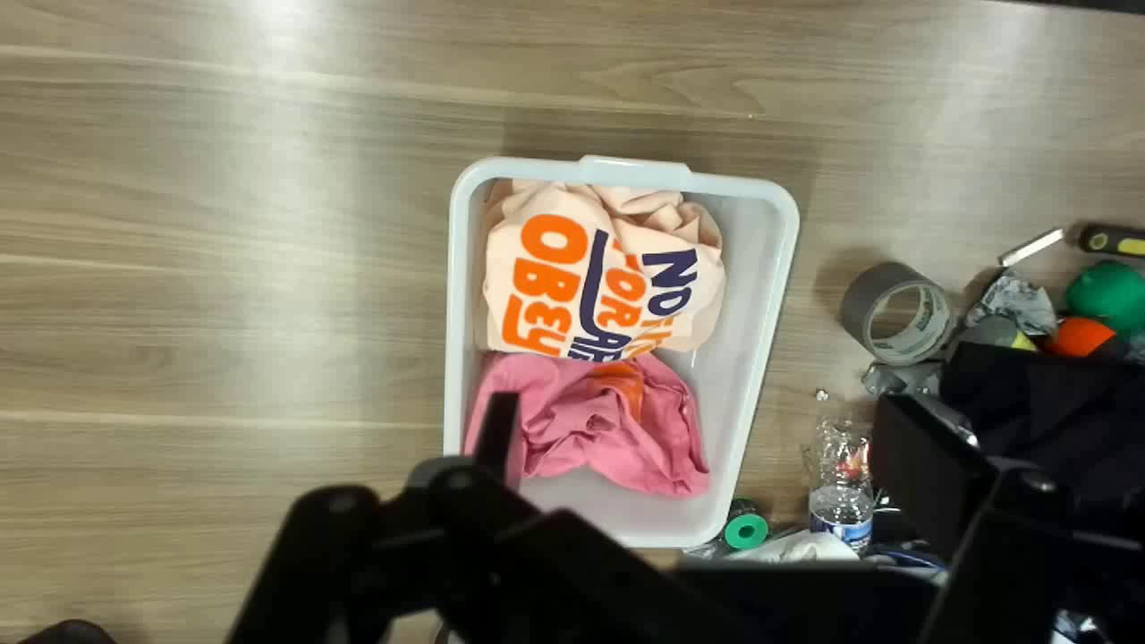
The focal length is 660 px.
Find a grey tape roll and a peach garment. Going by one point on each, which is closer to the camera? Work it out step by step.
Grey tape roll: at (888, 278), depth ≈ 60.8 cm
Peach garment: at (602, 253), depth ≈ 52.1 cm
Comparison: 52.1 < 60.8
Closer: peach garment
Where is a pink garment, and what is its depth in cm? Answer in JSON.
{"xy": [606, 412], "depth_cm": 61.8}
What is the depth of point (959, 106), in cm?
56.9
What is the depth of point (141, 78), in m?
0.523
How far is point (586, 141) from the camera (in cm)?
56.4
